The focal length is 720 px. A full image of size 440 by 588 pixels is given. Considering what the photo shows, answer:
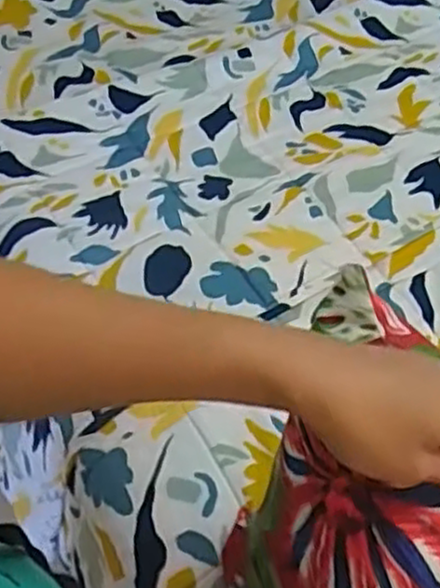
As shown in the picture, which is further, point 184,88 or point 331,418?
point 184,88

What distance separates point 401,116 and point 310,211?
22.0 centimetres

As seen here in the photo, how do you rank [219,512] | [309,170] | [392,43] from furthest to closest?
[392,43] → [309,170] → [219,512]

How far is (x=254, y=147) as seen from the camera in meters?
0.93

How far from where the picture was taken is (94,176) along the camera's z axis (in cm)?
89.0

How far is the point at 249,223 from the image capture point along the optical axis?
33.64 inches

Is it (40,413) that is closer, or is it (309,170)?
(40,413)

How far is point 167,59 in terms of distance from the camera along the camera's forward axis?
3.328 ft

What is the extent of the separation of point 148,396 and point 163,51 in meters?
0.79

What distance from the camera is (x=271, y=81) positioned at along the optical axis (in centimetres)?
98.8

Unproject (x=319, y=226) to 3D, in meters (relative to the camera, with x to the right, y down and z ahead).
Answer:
(0.121, -0.083, 0.860)

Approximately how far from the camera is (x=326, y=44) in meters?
1.02

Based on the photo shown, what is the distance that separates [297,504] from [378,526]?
0.202 feet

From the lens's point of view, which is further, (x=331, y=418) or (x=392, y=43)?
(x=392, y=43)

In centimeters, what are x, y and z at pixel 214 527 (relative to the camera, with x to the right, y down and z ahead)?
(-0.3, 20.6, 68.8)

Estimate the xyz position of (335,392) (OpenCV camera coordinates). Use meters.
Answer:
(0.053, 0.044, 0.334)

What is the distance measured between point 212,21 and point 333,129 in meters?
0.29

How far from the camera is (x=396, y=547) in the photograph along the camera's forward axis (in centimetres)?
37.0

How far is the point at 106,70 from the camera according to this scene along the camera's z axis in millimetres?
1013

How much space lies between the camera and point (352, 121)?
3.130 feet

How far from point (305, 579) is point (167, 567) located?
28.2cm

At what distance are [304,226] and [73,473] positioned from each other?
1.220 feet

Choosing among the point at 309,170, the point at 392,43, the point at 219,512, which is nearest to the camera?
the point at 219,512
